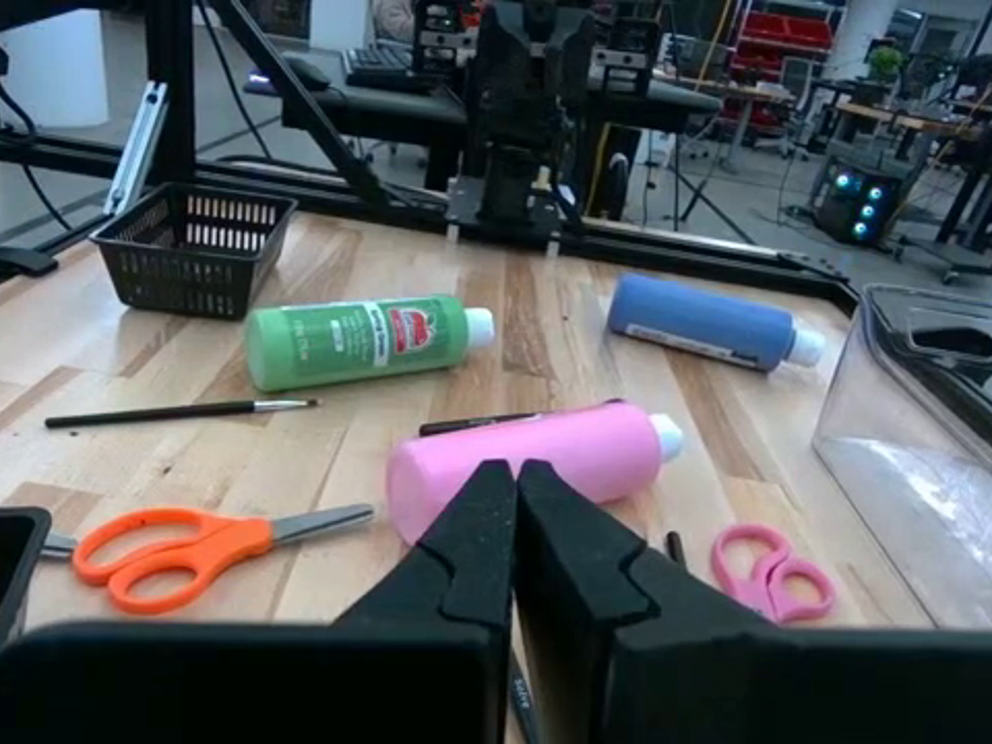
Suppose a calibration error shifted a marker from the pink bottle at (604, 443) to the green bottle at (315, 344). In which direction is the shift, right or left?
Answer:
Left
If a tape measure were stretched from the pink bottle at (604, 443) to the green bottle at (315, 344), which way would it unroll in the image, left or right?
Answer:
Left
